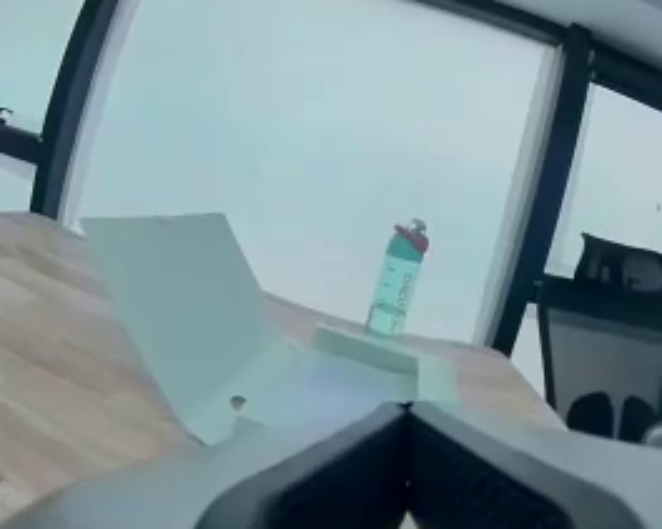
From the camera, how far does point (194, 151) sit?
1.222 metres

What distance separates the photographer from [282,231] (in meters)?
1.223

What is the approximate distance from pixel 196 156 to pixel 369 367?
946mm

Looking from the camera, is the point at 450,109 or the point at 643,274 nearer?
the point at 643,274

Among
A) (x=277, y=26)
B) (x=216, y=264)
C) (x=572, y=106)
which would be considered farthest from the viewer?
(x=277, y=26)

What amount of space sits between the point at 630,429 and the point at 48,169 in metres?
1.977

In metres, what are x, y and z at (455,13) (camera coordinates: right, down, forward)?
(0.392, -0.826, 1.031)

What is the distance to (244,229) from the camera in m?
1.238

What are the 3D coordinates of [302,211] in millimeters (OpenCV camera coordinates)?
(-94, -166, 1204)

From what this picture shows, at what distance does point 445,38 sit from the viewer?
105.7 centimetres

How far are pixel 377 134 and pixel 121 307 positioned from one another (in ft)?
3.110

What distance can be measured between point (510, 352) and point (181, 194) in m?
1.194

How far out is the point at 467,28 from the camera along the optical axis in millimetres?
1040

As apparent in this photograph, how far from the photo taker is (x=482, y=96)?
1.074m

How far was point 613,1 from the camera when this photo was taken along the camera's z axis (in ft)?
2.338

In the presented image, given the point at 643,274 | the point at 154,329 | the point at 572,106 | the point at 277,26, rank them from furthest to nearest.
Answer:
the point at 277,26
the point at 572,106
the point at 643,274
the point at 154,329

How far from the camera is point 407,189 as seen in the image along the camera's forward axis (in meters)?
1.152

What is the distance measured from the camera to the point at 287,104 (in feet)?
3.798

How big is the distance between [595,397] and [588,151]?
30.93 inches

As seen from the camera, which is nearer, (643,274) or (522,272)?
(643,274)

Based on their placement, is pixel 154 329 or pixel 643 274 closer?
pixel 154 329

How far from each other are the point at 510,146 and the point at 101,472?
48.93 inches

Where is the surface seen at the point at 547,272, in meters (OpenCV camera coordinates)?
(0.705, 0.040, 1.118)
